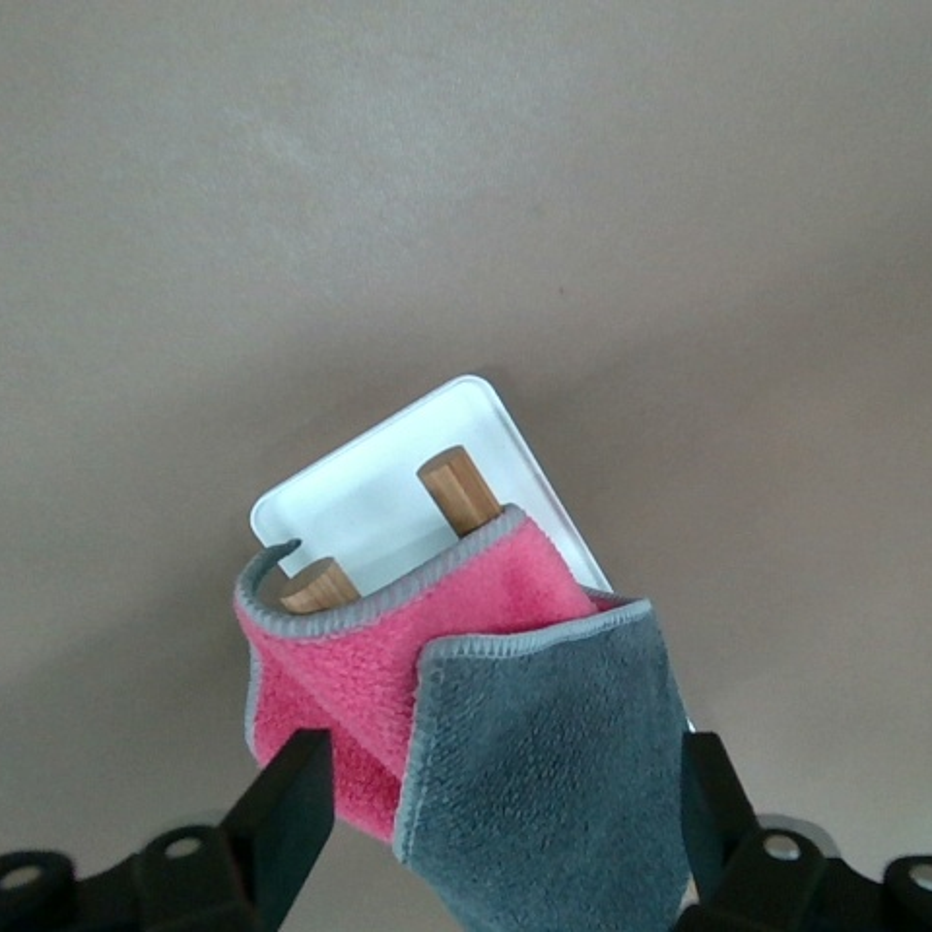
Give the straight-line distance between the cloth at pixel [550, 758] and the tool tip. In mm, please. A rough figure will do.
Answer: 32 millimetres
